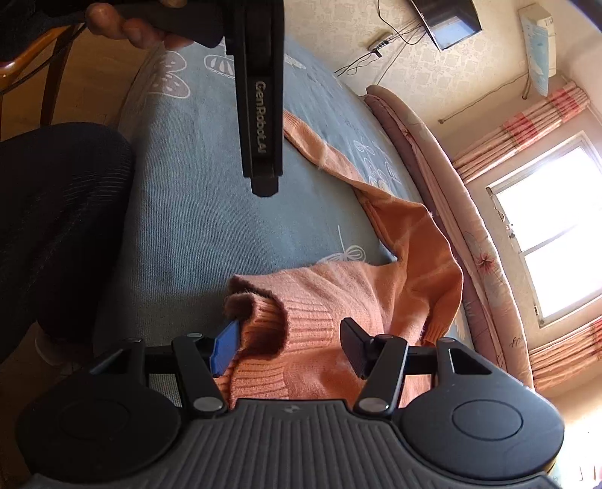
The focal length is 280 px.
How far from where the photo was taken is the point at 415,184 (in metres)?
1.081

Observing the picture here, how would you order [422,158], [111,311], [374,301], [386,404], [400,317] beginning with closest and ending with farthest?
[386,404], [111,311], [374,301], [400,317], [422,158]

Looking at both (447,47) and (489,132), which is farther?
(489,132)

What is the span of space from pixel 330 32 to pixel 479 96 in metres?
1.642

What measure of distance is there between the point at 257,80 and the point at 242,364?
0.160 m

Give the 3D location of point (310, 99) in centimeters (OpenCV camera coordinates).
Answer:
(4.4, -37.3, 58.2)

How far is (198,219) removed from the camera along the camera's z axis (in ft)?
0.752

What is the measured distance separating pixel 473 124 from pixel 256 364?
3031mm

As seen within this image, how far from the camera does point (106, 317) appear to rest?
0.554 feet

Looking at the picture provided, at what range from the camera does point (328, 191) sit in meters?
0.418

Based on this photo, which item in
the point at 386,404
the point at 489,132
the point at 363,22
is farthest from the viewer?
the point at 489,132

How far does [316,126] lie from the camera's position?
0.524 m

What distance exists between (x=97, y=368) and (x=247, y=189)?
24.8 centimetres

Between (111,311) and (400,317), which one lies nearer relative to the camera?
(111,311)

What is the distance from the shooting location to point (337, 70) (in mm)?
1558

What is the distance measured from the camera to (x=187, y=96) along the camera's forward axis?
0.283m

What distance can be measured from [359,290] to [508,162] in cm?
277.6

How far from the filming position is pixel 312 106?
1.861 feet

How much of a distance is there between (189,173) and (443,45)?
2.065 meters

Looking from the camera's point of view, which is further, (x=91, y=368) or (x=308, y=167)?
(x=308, y=167)

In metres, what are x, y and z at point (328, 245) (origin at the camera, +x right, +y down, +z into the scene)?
(0.046, -0.017, 0.353)

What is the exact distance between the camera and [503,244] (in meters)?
2.006

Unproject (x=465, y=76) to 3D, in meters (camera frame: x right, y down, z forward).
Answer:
(1.472, -1.538, 1.648)
